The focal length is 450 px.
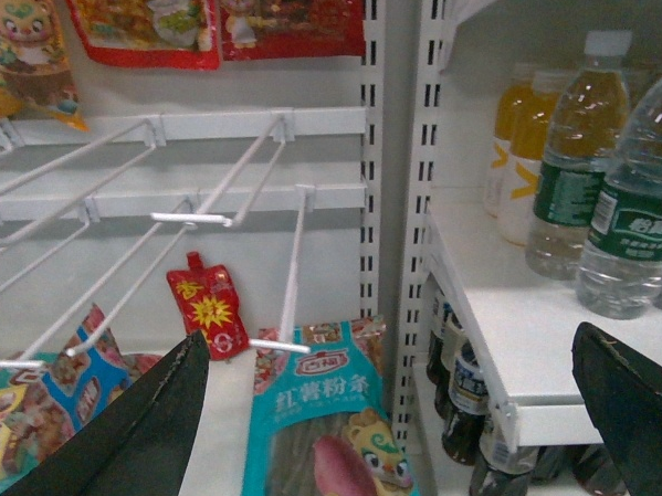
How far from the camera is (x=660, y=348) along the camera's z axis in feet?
1.114

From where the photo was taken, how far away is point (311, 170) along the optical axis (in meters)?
0.574

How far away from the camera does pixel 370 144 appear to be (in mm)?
573

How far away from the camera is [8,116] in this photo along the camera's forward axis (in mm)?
508

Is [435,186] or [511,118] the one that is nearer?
[511,118]

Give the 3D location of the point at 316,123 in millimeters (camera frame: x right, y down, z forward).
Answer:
(-16, -146, 521)

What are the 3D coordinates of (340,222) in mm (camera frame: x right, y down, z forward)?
(14, -35, 621)

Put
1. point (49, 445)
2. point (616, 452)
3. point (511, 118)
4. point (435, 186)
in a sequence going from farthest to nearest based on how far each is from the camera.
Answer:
point (435, 186) → point (511, 118) → point (49, 445) → point (616, 452)

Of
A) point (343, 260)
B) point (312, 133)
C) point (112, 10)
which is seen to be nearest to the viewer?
point (112, 10)

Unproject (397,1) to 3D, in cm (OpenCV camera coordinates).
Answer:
(7.5, -27.8, 50.0)

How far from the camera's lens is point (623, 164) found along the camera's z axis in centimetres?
32.4

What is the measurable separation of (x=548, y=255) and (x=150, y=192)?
18.32 inches

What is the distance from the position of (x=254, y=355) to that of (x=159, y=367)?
0.633 metres

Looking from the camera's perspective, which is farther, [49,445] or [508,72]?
[508,72]

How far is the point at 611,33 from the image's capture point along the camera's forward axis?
1.105 ft

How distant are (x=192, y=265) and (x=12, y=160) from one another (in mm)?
242

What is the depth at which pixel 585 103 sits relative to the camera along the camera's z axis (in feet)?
1.167

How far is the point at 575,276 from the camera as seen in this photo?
415 millimetres

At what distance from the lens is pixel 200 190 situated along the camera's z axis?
563 mm

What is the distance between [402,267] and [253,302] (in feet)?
0.756

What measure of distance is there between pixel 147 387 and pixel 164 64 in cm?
46.8

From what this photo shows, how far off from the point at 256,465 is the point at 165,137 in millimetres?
388
